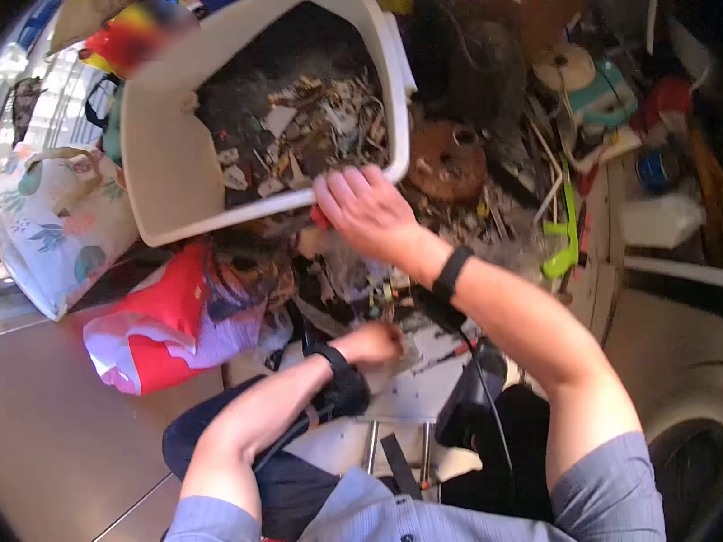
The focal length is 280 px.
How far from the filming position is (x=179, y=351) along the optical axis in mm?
361

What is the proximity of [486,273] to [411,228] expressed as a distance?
99 millimetres

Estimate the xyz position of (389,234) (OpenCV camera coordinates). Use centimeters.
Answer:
(3.2, -4.2, 31.8)

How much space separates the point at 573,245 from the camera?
48.1 centimetres

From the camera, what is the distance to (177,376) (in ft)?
1.202

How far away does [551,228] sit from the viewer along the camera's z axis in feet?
1.599

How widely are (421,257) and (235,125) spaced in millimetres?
616

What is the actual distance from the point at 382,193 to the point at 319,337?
0.409m

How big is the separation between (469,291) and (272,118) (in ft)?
1.951

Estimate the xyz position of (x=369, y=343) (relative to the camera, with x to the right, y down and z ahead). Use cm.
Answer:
(1.3, 11.6, 43.7)

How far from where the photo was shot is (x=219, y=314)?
19.30 inches

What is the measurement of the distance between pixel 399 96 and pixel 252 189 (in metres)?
0.469

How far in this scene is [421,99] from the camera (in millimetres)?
555

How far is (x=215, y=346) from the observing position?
1.446 ft

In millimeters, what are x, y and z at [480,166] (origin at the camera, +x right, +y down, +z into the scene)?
(248, -220, 514)

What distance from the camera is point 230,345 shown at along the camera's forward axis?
0.472m

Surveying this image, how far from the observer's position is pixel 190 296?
1.325ft
